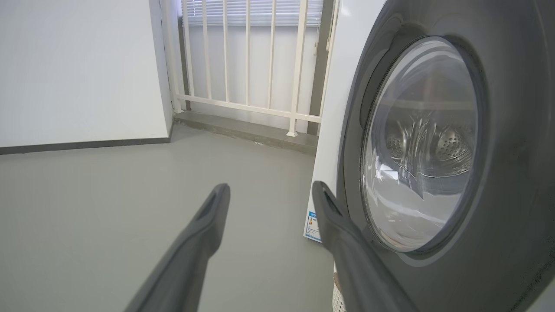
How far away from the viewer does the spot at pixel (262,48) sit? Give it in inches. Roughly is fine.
52

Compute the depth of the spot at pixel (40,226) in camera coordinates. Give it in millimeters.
714

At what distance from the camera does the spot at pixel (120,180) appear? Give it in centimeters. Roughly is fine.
102

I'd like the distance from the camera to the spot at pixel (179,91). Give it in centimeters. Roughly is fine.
173

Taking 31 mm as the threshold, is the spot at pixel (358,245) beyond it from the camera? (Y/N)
Y

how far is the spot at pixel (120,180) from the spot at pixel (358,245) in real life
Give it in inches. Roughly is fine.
48

